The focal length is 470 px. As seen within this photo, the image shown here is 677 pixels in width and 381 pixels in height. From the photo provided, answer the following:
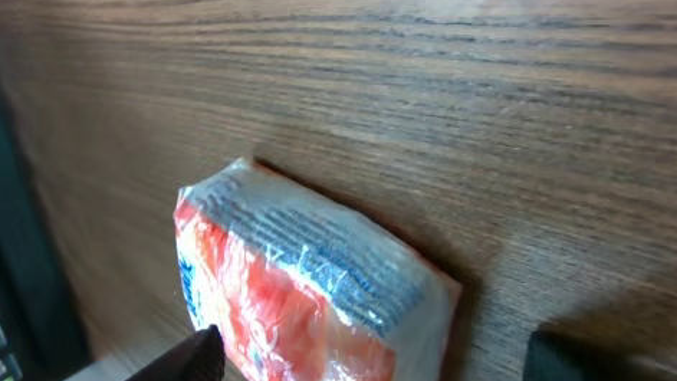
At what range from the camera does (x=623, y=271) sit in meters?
0.076

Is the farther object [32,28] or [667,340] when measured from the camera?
[32,28]

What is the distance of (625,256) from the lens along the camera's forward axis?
0.245 ft

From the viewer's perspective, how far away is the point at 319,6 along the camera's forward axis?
0.101 metres

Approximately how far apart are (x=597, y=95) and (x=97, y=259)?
28.7 cm

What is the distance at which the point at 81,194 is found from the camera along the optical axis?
0.262 metres

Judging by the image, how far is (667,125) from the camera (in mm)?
64

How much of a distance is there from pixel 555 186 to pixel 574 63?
0.83 inches

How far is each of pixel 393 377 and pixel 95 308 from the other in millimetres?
303

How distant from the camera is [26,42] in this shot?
0.237 meters

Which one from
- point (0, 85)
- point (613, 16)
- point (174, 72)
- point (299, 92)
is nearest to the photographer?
point (613, 16)

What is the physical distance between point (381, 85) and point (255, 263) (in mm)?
48

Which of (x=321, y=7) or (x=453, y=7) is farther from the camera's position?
(x=321, y=7)

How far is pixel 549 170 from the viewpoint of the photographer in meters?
0.079

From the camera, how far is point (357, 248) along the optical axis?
0.100 m

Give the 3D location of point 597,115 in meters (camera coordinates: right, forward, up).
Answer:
(0.041, 0.070, 0.012)

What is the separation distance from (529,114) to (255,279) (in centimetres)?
6.7

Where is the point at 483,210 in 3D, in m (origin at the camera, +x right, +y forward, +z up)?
(0.029, 0.091, -0.004)

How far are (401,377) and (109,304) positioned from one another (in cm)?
26.3

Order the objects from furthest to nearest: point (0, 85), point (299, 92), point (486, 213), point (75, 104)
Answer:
1. point (0, 85)
2. point (75, 104)
3. point (299, 92)
4. point (486, 213)

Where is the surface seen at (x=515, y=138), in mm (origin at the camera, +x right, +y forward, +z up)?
(32, 81, 9)

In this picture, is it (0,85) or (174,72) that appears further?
(0,85)

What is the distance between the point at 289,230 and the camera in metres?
0.107
